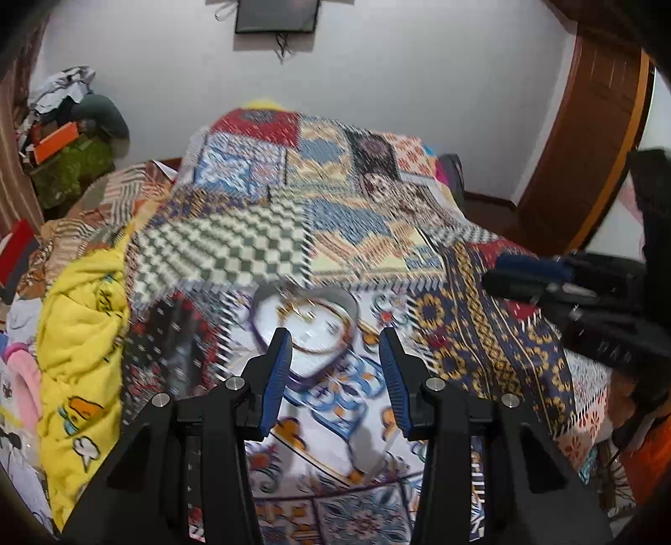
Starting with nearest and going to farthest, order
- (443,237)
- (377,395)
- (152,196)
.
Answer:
(377,395) < (443,237) < (152,196)

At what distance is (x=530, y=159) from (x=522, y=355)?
2.218m

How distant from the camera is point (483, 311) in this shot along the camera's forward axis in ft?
0.991

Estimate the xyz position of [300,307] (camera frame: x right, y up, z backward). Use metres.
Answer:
(-0.034, -0.034, -0.234)

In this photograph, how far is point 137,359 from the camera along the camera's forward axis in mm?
218

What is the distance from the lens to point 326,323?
0.229 m

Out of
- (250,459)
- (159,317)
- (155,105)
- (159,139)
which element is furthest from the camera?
(159,139)

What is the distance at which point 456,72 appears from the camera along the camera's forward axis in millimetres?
1089

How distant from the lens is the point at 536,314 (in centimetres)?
26.6

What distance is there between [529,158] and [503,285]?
90.26 inches

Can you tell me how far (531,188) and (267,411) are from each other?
2.380m

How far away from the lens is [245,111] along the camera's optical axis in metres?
0.620

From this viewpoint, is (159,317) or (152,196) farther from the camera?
(152,196)

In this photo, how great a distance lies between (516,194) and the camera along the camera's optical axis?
5.968 feet

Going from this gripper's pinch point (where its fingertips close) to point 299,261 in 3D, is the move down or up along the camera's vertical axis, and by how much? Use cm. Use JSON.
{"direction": "up", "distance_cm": 4.5}

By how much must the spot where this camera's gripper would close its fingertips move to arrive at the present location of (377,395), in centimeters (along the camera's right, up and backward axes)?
(3.6, -7.5, -7.4)

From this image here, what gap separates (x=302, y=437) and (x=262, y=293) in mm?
131

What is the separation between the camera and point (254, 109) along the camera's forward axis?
636 millimetres

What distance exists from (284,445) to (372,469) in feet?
0.230

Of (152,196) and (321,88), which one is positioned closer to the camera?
(152,196)

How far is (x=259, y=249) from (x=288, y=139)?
1.551 ft

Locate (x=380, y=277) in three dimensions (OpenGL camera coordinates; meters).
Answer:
(0.050, -0.009, -0.291)

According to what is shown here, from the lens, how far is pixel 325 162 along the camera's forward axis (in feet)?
2.006

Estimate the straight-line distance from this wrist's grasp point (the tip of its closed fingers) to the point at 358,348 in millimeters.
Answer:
121

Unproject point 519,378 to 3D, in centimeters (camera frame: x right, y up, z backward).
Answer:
(20.8, -12.3, -22.0)

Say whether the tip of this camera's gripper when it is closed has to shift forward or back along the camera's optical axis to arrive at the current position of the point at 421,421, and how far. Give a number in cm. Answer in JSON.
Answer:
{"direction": "back", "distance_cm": 6.6}

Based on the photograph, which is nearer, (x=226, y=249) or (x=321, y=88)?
(x=226, y=249)
